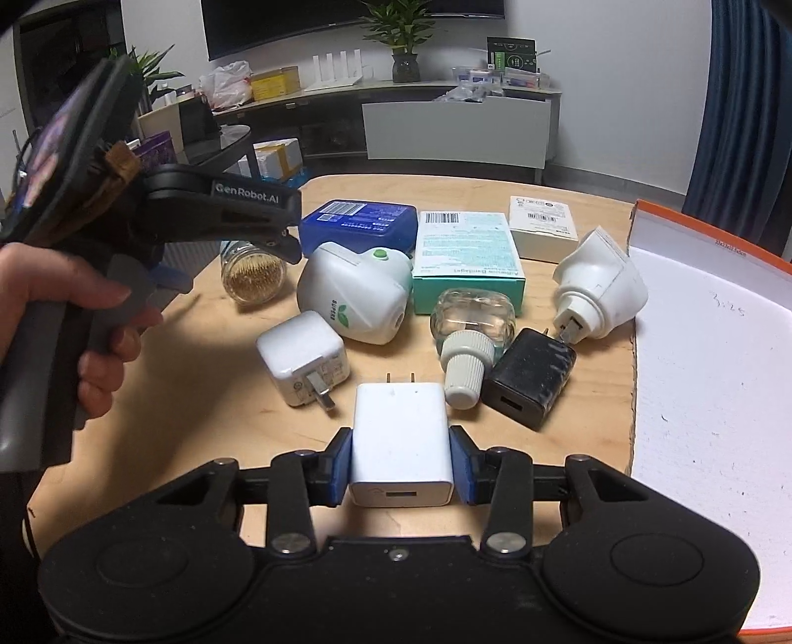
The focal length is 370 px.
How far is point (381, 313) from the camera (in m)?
0.200
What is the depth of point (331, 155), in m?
1.293
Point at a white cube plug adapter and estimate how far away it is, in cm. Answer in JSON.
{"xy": [303, 358], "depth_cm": 18.3}
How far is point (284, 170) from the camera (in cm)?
120.2
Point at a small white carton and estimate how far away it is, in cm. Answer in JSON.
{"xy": [543, 233], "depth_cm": 27.0}
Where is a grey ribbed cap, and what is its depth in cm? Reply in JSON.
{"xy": [468, 342], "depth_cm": 18.5}
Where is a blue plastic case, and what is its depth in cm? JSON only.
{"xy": [358, 226], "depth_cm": 27.6}
